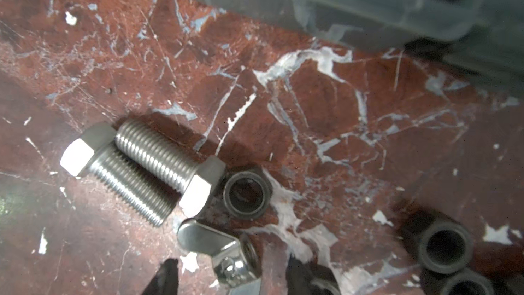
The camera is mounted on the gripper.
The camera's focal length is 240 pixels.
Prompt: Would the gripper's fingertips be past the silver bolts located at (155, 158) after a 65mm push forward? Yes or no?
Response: yes

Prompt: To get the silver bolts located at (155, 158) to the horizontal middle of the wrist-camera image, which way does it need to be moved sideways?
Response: right

